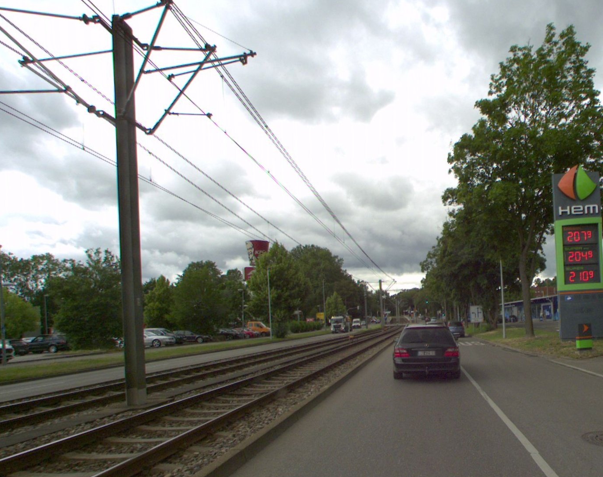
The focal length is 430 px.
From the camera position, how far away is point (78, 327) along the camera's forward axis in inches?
1347

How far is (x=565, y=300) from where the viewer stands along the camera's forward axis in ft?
54.2

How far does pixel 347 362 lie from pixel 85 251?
2703cm

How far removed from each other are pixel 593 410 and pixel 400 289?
177 ft

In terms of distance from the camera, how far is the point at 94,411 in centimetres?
882

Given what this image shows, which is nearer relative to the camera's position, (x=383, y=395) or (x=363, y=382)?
(x=383, y=395)

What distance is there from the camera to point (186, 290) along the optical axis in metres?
49.4

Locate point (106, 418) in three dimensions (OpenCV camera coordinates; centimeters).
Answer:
(-313, 297, 772)

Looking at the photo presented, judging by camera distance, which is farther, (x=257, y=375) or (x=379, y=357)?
(x=379, y=357)

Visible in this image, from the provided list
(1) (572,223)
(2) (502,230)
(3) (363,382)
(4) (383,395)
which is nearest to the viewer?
(4) (383,395)

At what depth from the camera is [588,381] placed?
847 cm

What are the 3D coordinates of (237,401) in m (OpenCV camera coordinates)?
(-1.28, 3.30, 8.98)

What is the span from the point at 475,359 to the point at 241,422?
11415 millimetres

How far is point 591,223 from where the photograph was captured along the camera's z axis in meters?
16.8

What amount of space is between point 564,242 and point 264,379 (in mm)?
14063

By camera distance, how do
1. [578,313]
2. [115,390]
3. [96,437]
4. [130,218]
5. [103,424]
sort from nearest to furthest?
[96,437] < [103,424] < [130,218] < [115,390] < [578,313]

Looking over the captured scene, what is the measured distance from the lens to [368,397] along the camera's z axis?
8.30 meters

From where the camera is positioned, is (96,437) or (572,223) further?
(572,223)

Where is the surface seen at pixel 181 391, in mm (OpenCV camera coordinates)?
(-2657, 3453, 10308)

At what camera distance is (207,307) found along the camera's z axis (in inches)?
1903

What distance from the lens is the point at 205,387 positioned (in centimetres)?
1095

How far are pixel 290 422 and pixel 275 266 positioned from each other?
1868 inches

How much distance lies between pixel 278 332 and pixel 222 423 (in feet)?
163
